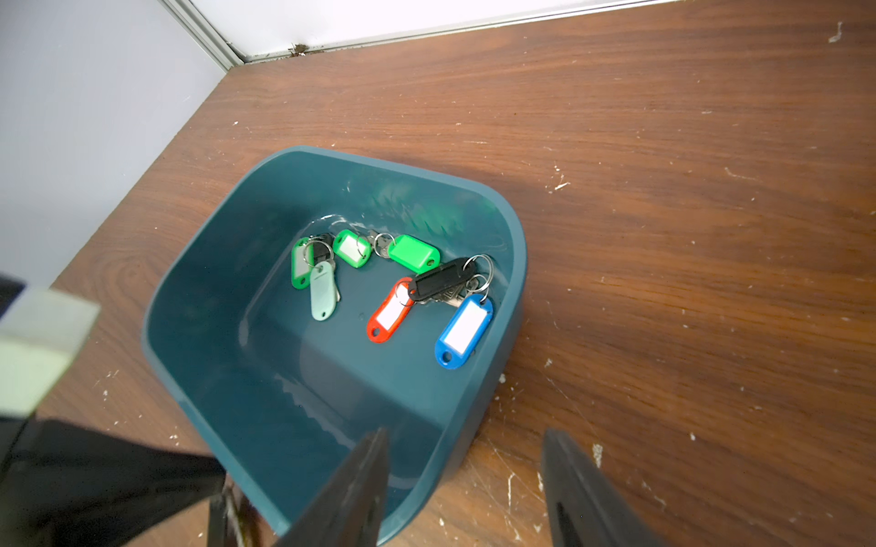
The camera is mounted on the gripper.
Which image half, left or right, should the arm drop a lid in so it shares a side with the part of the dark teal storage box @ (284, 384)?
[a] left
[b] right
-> [a]
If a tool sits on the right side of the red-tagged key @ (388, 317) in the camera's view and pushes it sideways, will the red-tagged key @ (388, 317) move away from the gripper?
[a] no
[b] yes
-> [b]
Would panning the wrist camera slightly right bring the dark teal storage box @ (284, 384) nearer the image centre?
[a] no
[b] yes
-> [a]
